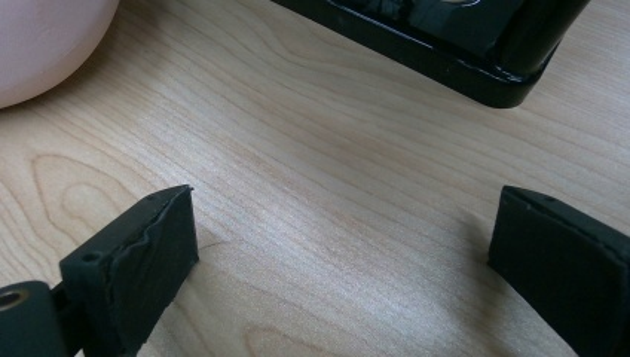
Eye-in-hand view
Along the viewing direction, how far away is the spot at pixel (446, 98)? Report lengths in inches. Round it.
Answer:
5in.
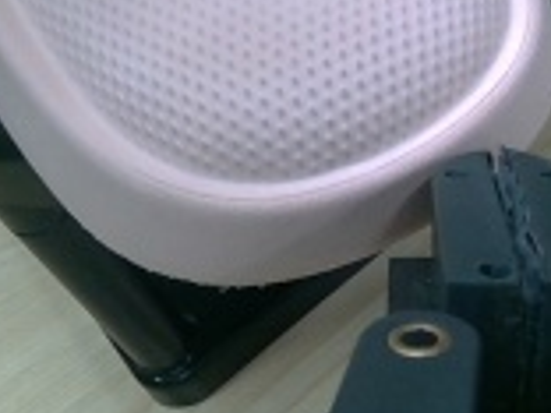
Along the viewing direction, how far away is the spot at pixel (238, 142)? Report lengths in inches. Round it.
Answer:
4in.
